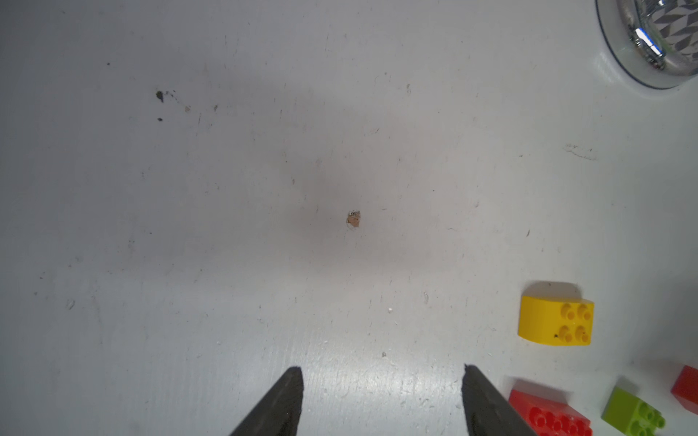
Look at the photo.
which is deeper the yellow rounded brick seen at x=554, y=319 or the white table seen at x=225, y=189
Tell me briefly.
The yellow rounded brick is deeper.
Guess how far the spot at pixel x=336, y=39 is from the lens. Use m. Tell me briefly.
0.167 m from the camera.
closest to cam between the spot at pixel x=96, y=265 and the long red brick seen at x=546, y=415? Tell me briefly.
The spot at pixel x=96, y=265 is nearer.
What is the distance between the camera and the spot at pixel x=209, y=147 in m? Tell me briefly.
Roughly 0.151 m.
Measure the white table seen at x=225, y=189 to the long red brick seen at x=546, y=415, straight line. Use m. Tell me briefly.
Approximately 0.285 m.
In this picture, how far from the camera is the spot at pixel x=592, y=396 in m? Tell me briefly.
Estimated at 0.223 m.
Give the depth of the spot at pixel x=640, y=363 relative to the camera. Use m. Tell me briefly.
Its depth is about 0.235 m.
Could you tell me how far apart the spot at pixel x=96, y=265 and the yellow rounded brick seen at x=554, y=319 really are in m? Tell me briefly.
~0.307 m
